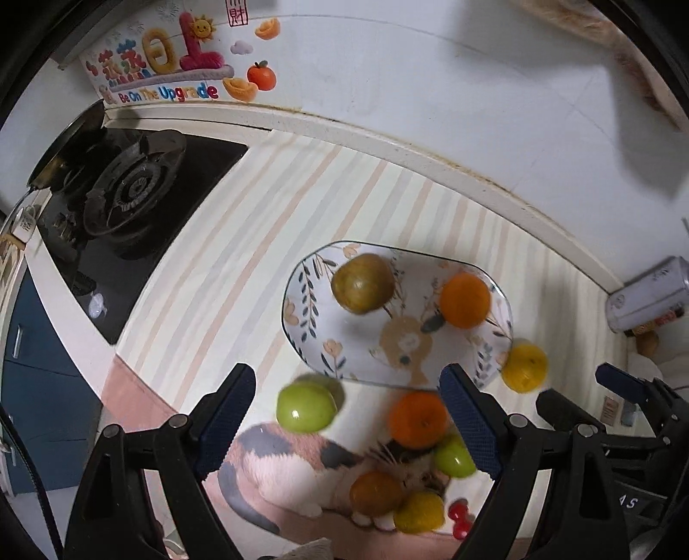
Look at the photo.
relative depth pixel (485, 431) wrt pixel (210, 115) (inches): -13.9
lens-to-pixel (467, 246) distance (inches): 13.8
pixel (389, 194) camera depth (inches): 14.7
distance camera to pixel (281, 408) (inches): 9.2
